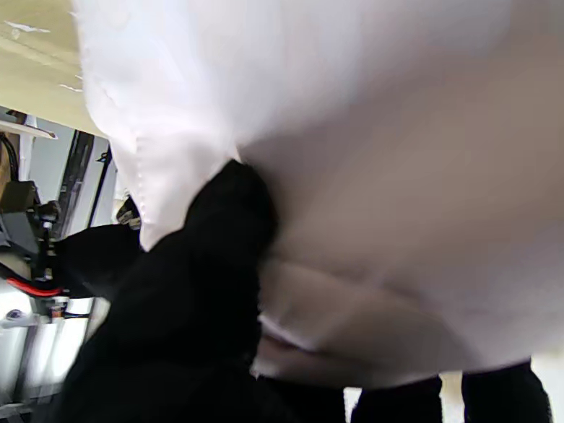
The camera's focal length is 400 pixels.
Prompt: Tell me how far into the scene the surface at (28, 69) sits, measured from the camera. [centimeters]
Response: 43.9

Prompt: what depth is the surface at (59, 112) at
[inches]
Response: 28.2

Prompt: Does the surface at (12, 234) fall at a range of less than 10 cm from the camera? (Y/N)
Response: N

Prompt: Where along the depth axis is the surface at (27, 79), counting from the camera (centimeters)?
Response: 49.5

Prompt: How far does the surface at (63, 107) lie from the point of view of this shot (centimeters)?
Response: 63.3

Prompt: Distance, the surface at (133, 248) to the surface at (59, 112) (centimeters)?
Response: 52.7

